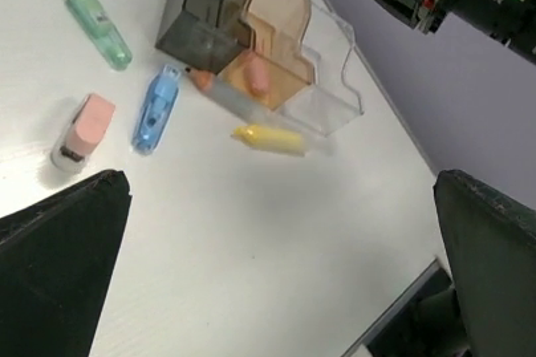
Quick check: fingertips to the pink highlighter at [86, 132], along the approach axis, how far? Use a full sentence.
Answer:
The remaining forward travel before the fingers are even with the pink highlighter at [86, 132] is 15.4 centimeters.
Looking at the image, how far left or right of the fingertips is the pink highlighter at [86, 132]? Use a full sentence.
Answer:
With respect to the gripper tips, the lateral displacement of the pink highlighter at [86, 132] is 15.1 centimeters left.
